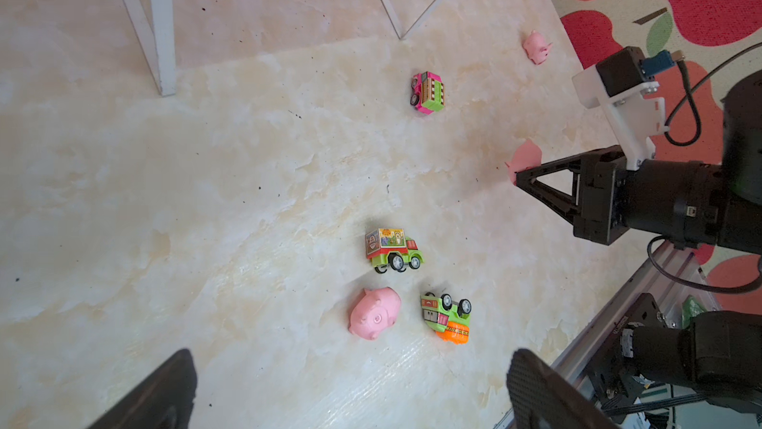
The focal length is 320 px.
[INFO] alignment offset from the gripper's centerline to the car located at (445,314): 9.0 cm to the right, 15.8 cm down.
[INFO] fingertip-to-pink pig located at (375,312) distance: 19.1 cm.
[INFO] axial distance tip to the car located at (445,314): 15.8 cm.
